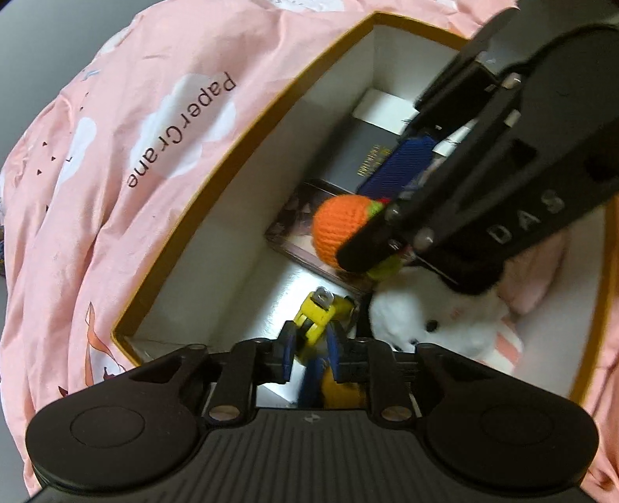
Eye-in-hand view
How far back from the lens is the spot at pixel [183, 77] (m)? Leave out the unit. 0.293
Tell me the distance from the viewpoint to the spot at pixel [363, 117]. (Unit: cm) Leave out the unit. 25.4
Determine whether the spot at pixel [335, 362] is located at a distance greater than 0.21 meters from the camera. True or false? false
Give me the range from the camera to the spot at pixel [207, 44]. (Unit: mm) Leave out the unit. 292
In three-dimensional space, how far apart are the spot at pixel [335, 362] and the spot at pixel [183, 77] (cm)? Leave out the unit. 36.1
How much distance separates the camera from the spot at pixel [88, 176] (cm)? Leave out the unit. 29.3
